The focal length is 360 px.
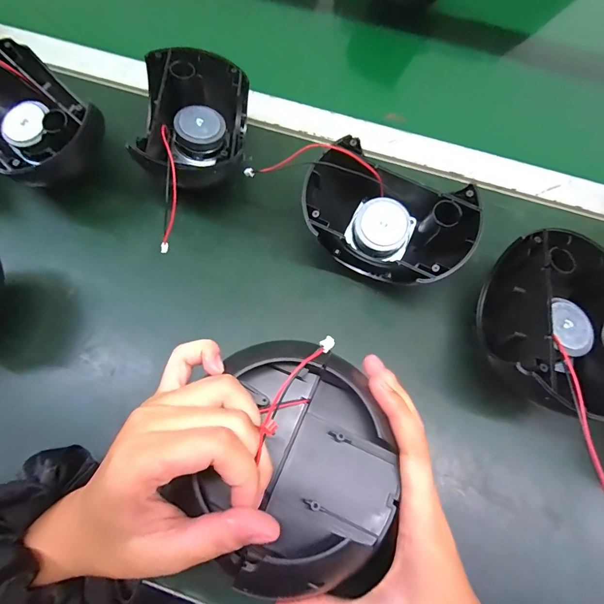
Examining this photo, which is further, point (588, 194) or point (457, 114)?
point (457, 114)

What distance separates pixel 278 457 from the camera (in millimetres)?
202

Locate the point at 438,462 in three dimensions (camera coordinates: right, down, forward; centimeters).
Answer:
(10.1, 11.9, 27.0)

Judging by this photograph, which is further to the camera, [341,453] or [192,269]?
[192,269]

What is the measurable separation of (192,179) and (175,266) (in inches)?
3.28

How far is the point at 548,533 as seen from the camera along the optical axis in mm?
262

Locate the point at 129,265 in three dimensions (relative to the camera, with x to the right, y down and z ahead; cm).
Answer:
(-15.4, -3.3, 32.6)

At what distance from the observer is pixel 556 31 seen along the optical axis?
697mm

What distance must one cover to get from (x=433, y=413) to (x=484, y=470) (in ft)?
0.176

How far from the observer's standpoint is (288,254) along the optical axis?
336 mm

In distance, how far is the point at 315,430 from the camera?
207 millimetres

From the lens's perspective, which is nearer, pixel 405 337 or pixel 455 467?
pixel 455 467

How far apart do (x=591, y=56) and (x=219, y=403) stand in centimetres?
94.7

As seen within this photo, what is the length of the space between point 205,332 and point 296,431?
0.144 meters

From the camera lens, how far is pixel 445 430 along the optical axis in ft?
0.910

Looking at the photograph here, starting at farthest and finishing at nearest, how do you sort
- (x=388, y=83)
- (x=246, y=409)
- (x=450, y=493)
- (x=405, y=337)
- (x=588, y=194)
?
(x=388, y=83), (x=588, y=194), (x=405, y=337), (x=450, y=493), (x=246, y=409)

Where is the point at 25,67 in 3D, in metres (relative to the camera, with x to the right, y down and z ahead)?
(-0.243, -0.206, 0.321)

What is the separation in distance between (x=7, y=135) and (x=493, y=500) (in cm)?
48.8

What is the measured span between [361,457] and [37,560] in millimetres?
169

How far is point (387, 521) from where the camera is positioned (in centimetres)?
18.8

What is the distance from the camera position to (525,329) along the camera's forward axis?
0.893 ft

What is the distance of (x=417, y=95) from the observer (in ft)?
2.601

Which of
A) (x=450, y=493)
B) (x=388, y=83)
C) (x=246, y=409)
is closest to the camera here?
(x=246, y=409)
